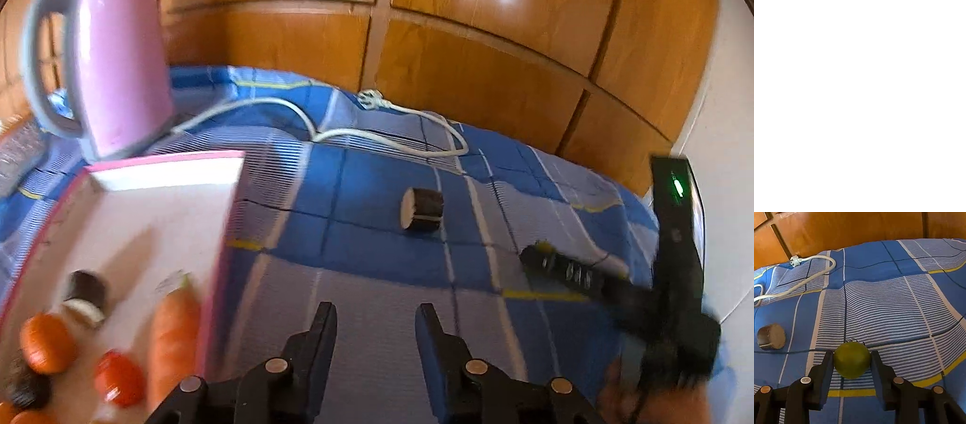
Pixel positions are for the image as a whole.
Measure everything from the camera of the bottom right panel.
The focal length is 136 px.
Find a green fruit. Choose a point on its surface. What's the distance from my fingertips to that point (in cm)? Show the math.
Where the fingertips would meet: at (852, 355), depth ≈ 12.9 cm
Green fruit: at (851, 360), depth ≈ 10.5 cm
Ahead = object depth − fingertip depth = 10.5 − 12.9 = -2.4 cm
Right of the fingertips ≈ -0.1 cm
Down from the fingertips ≈ -0.2 cm
Distance = √(ahead² + right² + down²) = √((-2.4)² + (-0.1)² + (-0.2)²) = 2.4 cm
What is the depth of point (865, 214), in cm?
25.8
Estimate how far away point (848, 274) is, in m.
0.221
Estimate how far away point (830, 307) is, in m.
0.187
